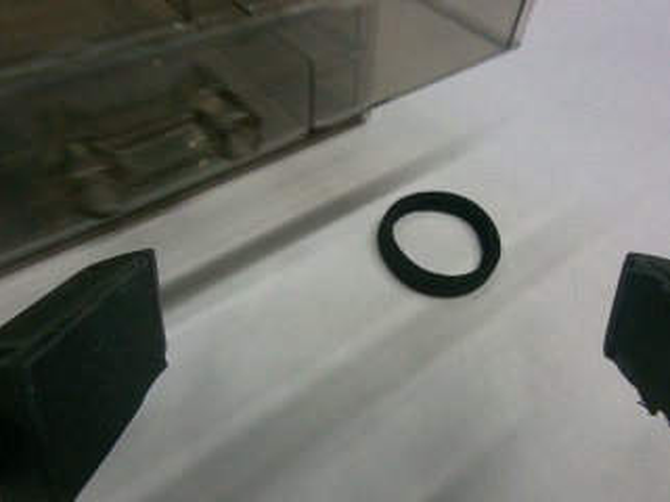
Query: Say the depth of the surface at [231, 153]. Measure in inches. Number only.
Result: 3.4
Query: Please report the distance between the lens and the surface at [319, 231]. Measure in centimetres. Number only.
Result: 17.6
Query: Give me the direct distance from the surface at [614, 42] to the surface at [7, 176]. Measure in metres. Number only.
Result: 0.339
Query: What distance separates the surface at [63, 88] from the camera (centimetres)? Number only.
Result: 6.9
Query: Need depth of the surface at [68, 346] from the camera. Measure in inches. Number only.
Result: 2.5
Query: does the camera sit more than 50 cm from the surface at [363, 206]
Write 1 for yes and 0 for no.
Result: 0
